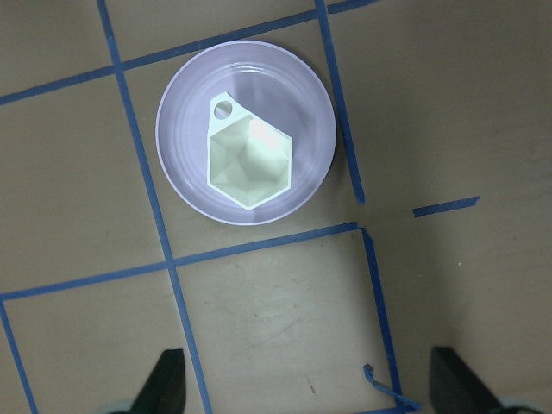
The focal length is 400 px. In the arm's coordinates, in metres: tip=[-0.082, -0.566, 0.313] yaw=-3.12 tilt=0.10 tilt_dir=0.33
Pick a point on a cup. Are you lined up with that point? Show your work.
Cup: pixel (248, 159)
Spot straight below the gripper: (313, 221)
Offset right in the picture ≈ -0.069 m
Offset up in the picture ≈ 0.073 m
Picture right, in the arm's axes = (cos(yaw), sin(yaw)) = (cos(-3.12), sin(-3.12)) = (-1.000, -0.022)
Picture up, in the arm's axes = (-sin(yaw), cos(yaw)) = (0.022, -1.000)
Move = offset right × picture right + offset up × picture up = -0.069 × (-1.000, -0.022) + 0.073 × (0.022, -1.000) = (0.071, -0.071) m
Target = tip + move = (-0.082, -0.566) + (0.071, -0.071) = (-0.011, -0.637) m
Distance to move = √(0.071² + (-0.071)²) = 0.100 m
Lined up (within 0.02 m)? 0.100 ≥ 0.02, so no
